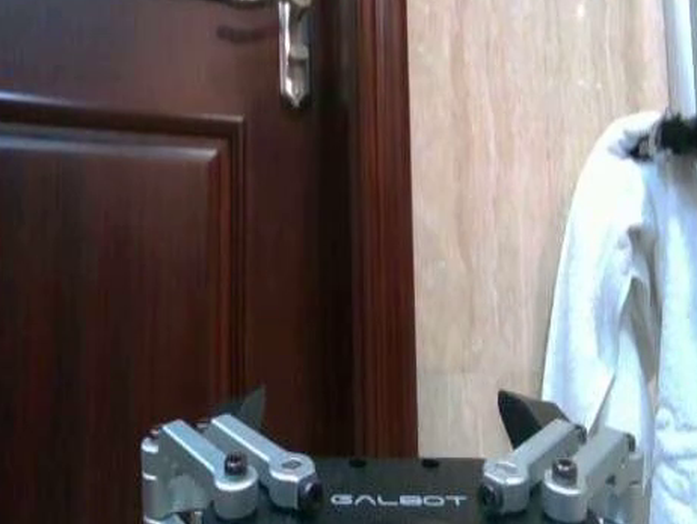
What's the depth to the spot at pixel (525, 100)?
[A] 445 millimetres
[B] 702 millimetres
B
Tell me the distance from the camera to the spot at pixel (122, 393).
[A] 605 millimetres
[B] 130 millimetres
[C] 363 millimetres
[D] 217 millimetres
A
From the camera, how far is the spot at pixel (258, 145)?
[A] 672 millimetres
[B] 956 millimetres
A
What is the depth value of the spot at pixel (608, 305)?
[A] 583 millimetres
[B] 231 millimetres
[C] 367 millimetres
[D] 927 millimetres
A
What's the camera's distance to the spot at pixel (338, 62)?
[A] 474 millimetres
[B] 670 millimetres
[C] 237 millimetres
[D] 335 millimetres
B
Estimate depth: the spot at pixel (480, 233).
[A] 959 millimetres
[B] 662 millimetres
B
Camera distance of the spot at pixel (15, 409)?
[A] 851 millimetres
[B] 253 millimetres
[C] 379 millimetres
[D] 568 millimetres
D
